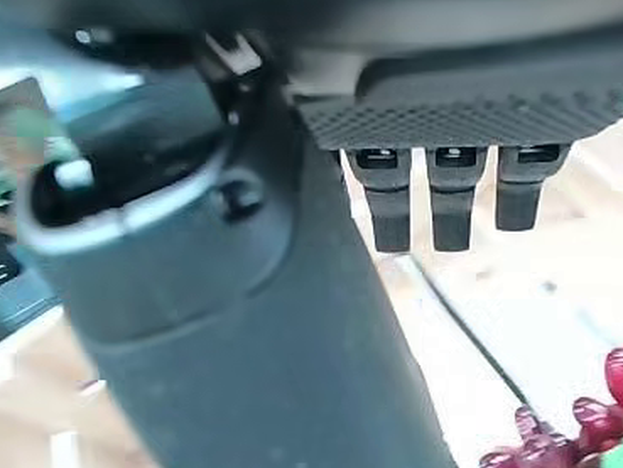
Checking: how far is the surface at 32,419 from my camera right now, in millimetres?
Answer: 327 mm.
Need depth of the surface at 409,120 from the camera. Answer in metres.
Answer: 0.075 m.
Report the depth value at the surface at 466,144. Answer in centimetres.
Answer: 8.5 cm.
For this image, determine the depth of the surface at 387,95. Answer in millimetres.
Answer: 64 mm.
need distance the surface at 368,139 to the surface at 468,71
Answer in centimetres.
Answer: 2.7 cm.
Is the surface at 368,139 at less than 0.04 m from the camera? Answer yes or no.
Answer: No.
